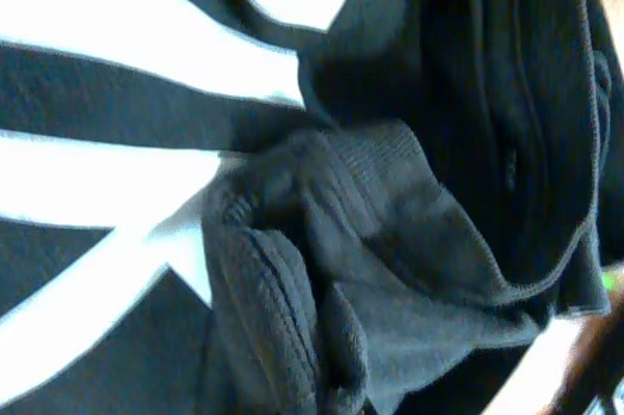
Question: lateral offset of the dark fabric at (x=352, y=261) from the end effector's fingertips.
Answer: Right by 0.3 in

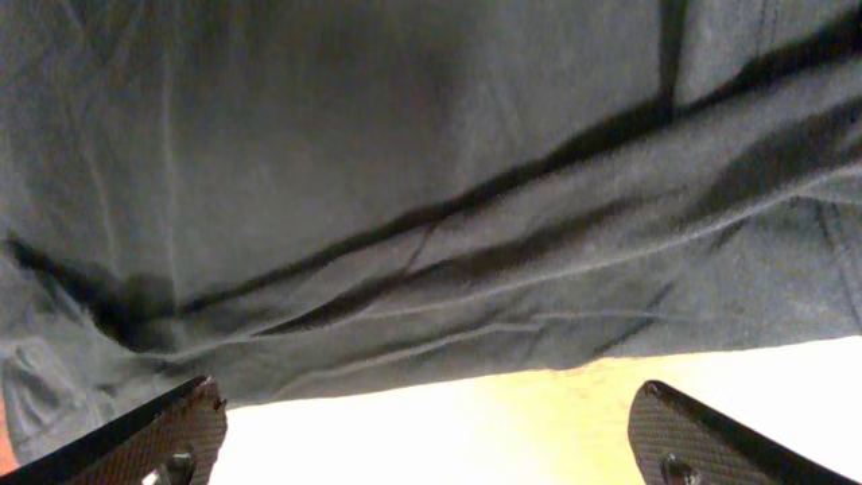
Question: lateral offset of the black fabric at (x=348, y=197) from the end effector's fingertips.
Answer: Left by 1.6 in

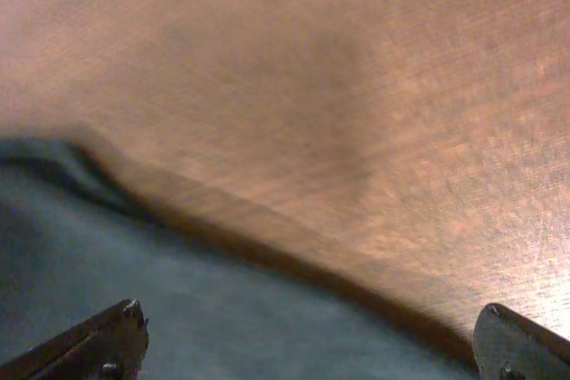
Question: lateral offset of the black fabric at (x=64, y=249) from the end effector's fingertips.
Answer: Left by 5.8 in

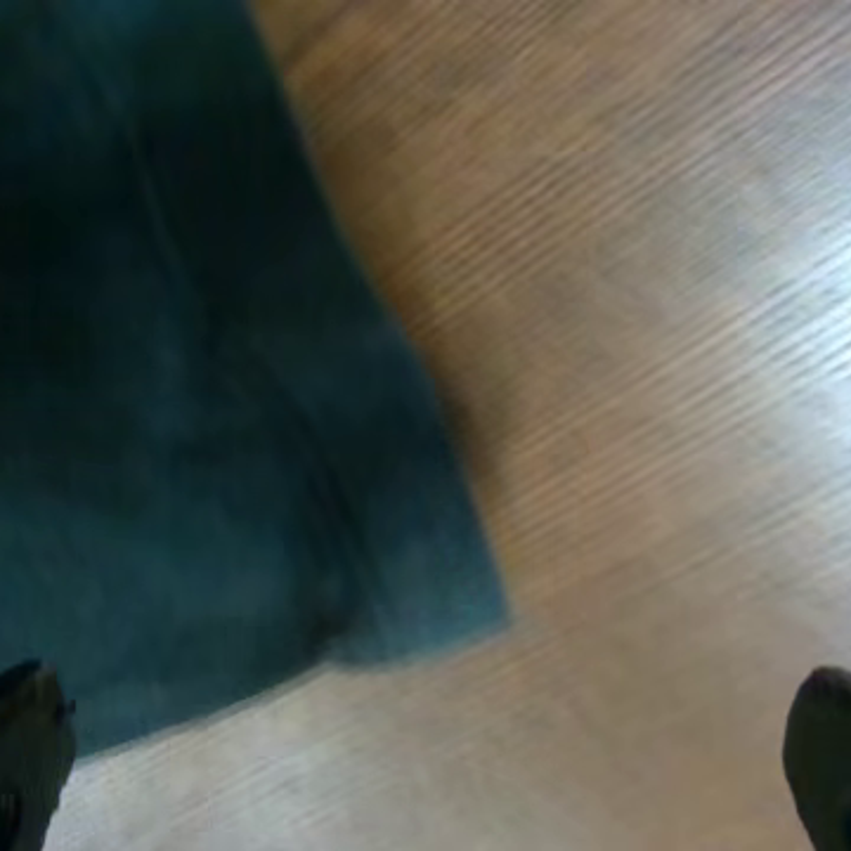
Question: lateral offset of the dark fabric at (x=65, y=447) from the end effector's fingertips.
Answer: Left by 2.5 in

